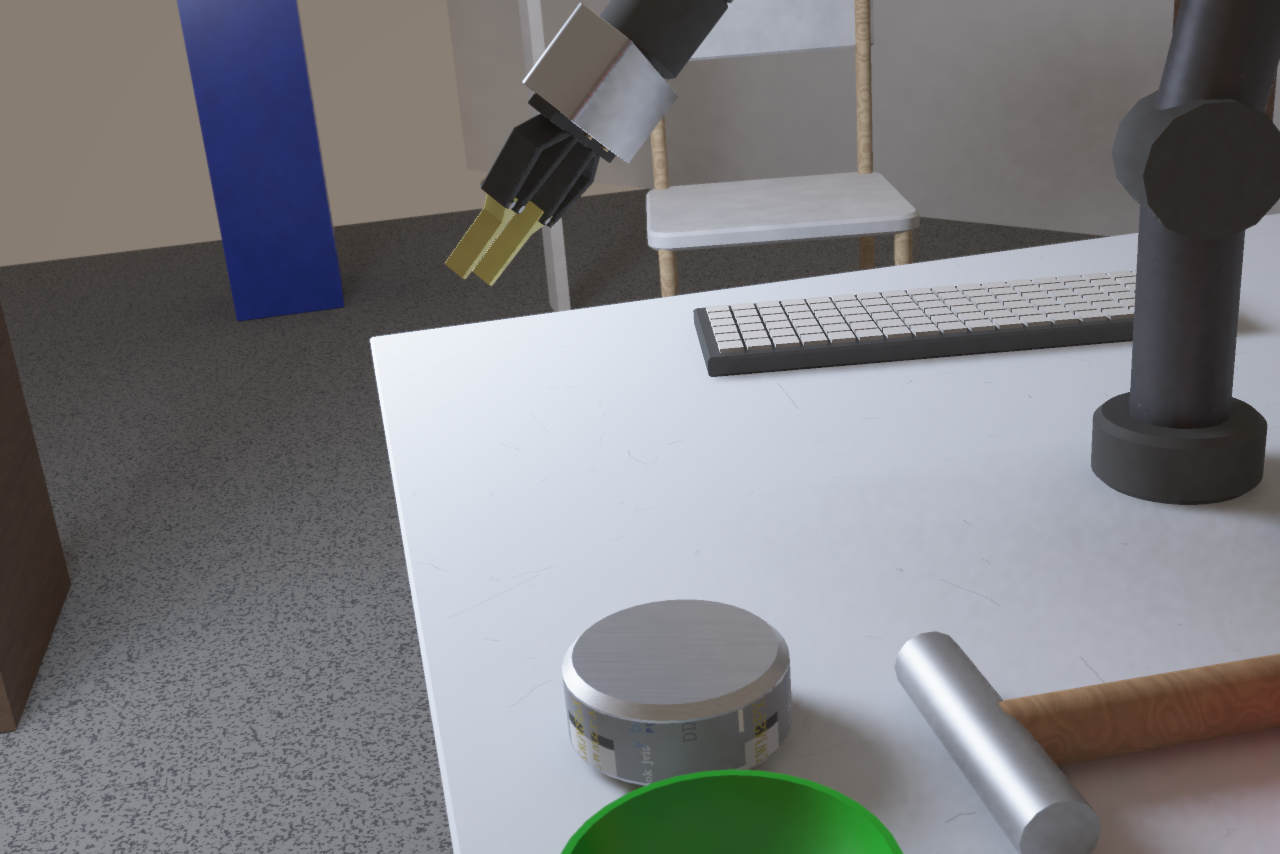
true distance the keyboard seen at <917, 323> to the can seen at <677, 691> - 51.6 cm
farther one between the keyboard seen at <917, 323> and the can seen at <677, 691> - The keyboard
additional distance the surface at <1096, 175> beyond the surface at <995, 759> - 333.8 cm
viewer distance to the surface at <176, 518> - 238.5 cm
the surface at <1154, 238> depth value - 64.1 cm
